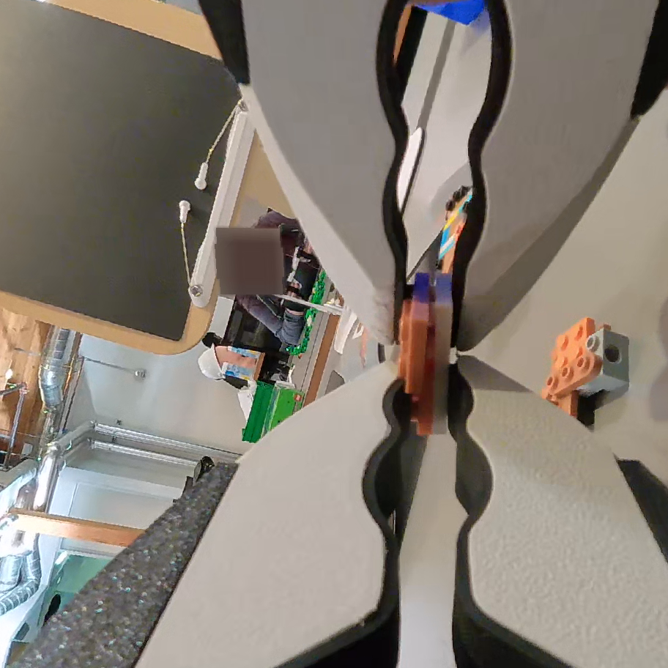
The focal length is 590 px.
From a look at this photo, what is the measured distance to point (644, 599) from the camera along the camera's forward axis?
0.064 metres

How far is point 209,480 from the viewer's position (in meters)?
0.094

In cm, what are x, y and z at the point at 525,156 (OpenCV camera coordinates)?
(3.3, -2.9, 10.1)

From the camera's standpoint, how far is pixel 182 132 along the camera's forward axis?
665 millimetres

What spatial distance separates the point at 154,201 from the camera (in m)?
0.667

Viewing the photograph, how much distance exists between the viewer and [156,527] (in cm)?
8.6

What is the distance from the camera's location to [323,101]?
10.4cm

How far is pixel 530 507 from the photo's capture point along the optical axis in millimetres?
80

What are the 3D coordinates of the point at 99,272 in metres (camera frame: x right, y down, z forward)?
(-0.233, -0.054, 0.672)

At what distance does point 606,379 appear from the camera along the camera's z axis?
16.5 cm

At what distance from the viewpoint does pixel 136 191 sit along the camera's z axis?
0.670 metres

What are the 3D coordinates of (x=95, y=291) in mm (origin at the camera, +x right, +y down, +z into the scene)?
(-237, -35, 672)
